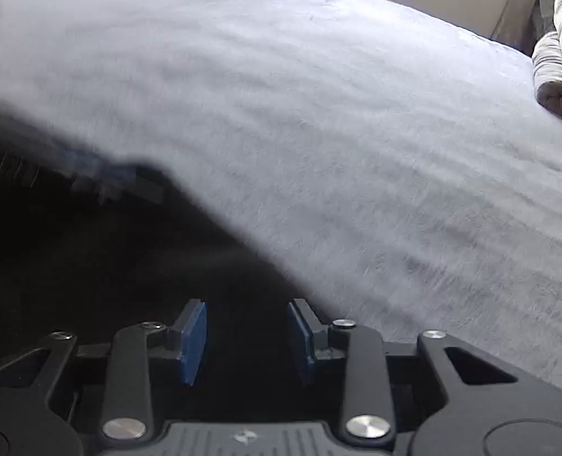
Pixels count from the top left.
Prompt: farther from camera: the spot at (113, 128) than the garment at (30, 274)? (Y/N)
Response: Y

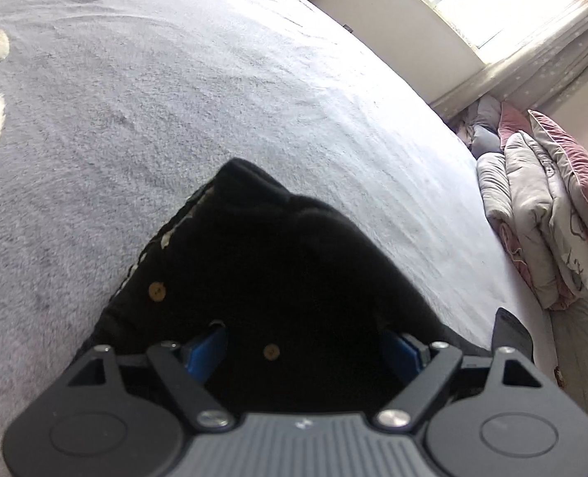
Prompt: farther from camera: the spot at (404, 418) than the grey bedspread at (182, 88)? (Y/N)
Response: N

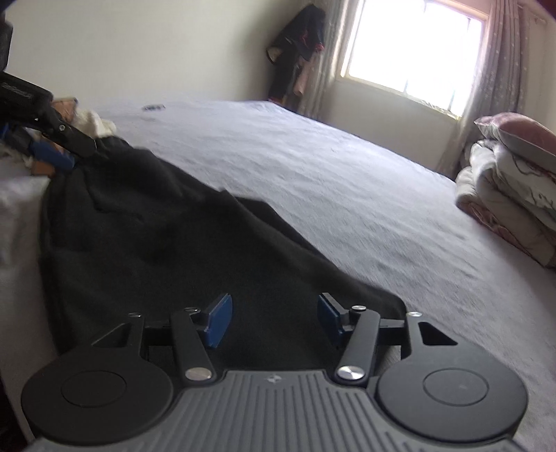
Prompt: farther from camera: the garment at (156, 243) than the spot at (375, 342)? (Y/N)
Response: Y

